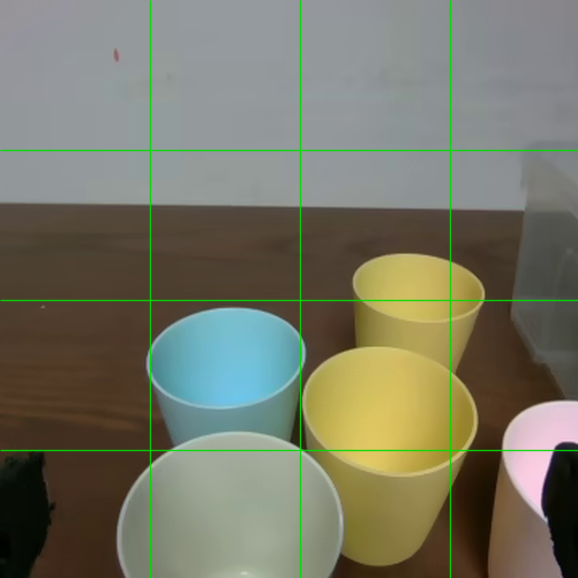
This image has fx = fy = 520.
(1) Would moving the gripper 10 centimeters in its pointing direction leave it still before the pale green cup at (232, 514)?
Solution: Nope
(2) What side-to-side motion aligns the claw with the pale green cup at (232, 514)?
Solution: 2.2 centimeters to the left
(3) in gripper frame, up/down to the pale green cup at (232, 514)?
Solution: 10.9 centimeters down
